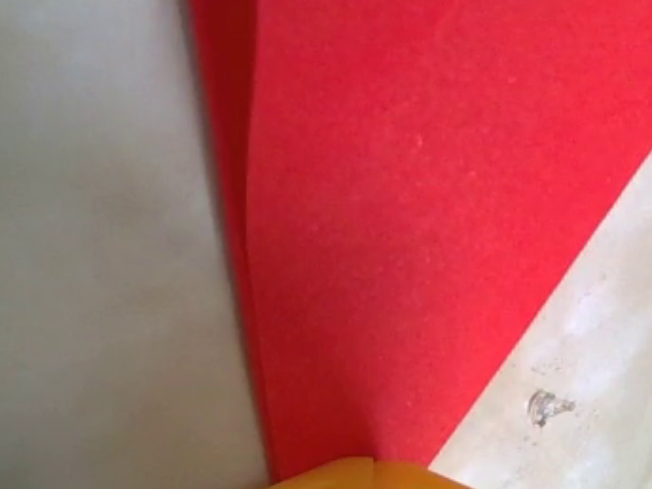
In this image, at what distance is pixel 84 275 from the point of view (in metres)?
0.065

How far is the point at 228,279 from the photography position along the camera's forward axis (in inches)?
2.88

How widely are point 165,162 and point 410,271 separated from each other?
32 millimetres

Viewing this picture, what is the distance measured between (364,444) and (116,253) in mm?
40

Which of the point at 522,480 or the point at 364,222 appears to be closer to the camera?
the point at 364,222

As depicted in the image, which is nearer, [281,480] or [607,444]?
[281,480]

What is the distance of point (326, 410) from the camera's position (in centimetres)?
8.5

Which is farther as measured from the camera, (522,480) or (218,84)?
(522,480)

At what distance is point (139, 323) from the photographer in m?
0.070

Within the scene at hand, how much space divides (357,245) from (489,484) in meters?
0.053

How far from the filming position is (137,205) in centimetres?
6.6

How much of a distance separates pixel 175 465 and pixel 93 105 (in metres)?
0.038

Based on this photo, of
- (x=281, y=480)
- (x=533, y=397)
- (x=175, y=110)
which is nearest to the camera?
(x=175, y=110)

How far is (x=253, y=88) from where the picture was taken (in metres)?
0.067

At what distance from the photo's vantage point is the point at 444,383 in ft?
0.311

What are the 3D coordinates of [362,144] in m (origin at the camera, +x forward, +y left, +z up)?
(0.076, -0.004, 0.010)

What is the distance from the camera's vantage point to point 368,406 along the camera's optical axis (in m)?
0.088

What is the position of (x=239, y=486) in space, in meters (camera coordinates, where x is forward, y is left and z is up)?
(0.083, 0.009, -0.026)

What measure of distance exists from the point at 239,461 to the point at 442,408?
0.028 metres

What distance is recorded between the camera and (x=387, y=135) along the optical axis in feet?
0.253

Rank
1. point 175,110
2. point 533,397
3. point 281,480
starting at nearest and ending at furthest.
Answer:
point 175,110, point 281,480, point 533,397

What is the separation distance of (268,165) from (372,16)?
18mm

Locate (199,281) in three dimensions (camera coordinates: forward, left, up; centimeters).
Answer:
(7.2, 1.2, -0.3)
